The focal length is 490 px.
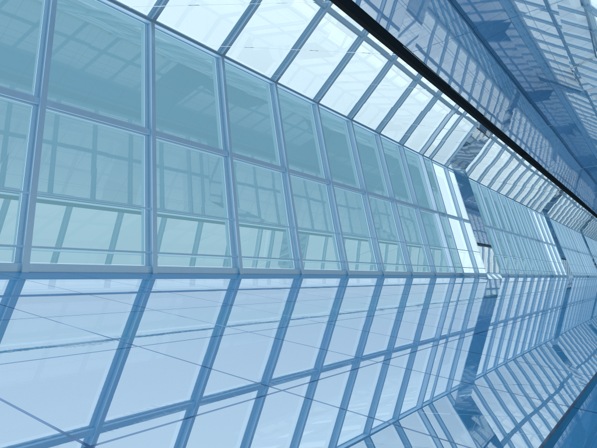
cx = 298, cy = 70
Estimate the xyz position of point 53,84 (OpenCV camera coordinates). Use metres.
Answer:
(-28.88, 1.74, 58.14)

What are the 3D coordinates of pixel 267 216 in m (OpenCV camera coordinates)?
(-2.64, 12.63, 42.56)

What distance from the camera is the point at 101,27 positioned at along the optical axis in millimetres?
59205

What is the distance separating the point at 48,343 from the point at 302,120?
140ft

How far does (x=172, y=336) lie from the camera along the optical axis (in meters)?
3.11

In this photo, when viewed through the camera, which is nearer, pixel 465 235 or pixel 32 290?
pixel 32 290

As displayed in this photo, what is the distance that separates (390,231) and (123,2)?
30.8 m

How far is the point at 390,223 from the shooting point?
35.5m

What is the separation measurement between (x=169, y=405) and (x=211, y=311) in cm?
253

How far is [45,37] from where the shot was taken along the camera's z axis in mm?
7687

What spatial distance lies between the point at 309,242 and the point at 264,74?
29.5 metres

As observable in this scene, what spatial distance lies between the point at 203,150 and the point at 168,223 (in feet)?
141

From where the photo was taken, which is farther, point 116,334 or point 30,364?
point 116,334

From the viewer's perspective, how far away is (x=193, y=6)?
26.4 feet

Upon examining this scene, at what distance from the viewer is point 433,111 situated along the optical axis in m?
11.3

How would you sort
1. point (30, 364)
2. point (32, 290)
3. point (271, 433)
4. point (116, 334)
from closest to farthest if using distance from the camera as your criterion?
point (271, 433) → point (30, 364) → point (116, 334) → point (32, 290)

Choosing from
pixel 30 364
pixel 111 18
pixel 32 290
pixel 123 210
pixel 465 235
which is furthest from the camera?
pixel 111 18

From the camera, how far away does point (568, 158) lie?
14913mm

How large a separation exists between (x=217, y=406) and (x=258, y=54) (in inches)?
333

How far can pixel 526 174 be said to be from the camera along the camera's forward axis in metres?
17.9

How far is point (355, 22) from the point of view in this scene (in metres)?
6.85

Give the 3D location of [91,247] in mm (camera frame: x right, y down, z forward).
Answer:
(-21613, 18502, 51473)
